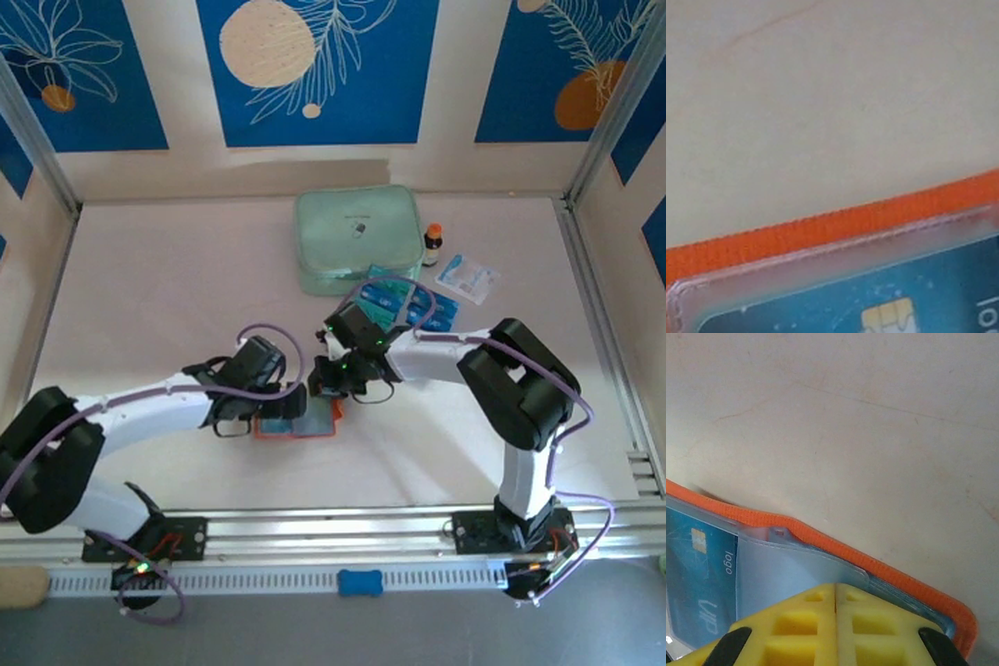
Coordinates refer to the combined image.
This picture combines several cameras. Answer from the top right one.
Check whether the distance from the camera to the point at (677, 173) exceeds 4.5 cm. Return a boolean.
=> true
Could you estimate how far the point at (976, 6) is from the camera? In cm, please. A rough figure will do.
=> 11 cm
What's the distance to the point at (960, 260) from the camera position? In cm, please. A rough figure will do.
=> 10 cm
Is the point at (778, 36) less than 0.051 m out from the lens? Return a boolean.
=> false
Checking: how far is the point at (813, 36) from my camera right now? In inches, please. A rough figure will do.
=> 4 in
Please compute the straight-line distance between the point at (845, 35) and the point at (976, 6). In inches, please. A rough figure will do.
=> 1 in
